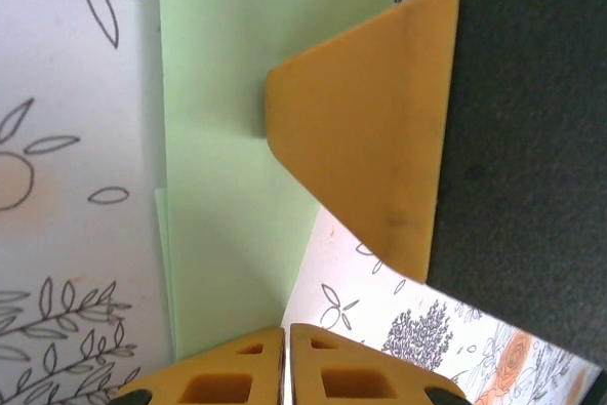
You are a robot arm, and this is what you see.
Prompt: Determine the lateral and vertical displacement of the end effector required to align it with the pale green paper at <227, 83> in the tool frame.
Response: 0.011 m left / 0.059 m up

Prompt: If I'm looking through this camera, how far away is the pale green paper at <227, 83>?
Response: ~0.072 m

